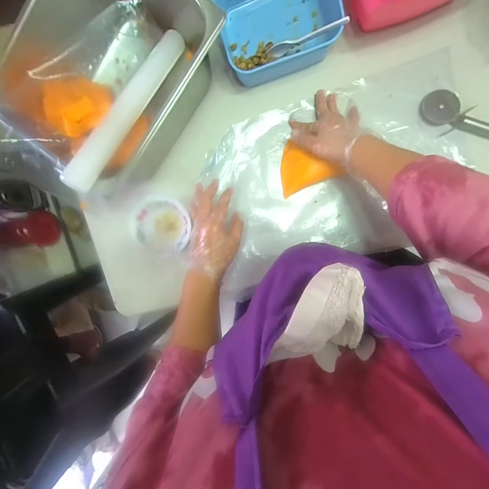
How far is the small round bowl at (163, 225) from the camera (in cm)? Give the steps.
Opposite edges: (135, 225), (191, 225)
Real span ≈ 11.8 cm
Span in pixels = 191 - 135 = 56 px
Focal length ≈ 250 px
Depth = focal length · real span / span in pixels = 250 · 11.8 / 56 = 52.7 cm
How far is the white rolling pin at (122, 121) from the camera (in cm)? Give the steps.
Opposite edges: (181, 34), (70, 188)
Real span ≈ 32.1 cm
Span in pixels = √((181 - 70)² + (188 - 34)²) = 190 px
Depth = focal length · real span / span in pixels = 250 · 32.1 / 190 = 42.2 cm
